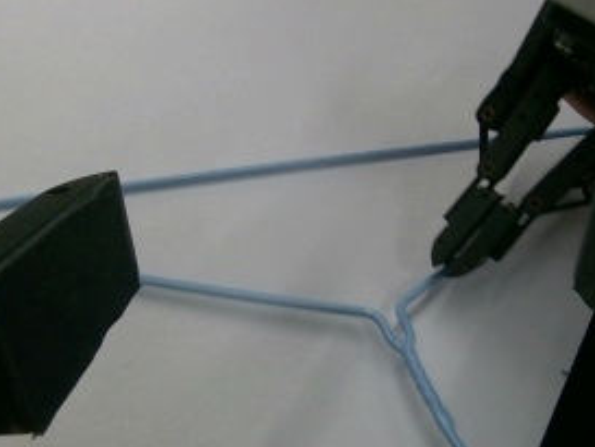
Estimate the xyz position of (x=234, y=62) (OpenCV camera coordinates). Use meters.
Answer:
(-0.041, -0.107, 0.321)

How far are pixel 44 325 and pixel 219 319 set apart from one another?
137mm

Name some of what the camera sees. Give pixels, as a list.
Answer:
- hanger (249, 297)

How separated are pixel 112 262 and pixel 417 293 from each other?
0.529ft

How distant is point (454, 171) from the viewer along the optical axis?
0.28m

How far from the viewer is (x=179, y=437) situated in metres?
0.17

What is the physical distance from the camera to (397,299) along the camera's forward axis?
21.6cm

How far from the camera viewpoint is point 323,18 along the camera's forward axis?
0.37 m

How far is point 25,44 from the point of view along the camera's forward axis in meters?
0.31

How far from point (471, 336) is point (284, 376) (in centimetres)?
8.6

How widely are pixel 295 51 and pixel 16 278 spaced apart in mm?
302

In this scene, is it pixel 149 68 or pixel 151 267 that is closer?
pixel 151 267

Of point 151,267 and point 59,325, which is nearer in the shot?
point 59,325

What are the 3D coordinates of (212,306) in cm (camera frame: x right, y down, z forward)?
(-3.6, 3.6, 20.6)

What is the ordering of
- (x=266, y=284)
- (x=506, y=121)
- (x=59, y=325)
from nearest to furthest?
(x=59, y=325) < (x=506, y=121) < (x=266, y=284)

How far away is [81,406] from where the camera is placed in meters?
0.18

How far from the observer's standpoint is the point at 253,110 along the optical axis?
0.958 ft

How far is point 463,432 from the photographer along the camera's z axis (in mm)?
180
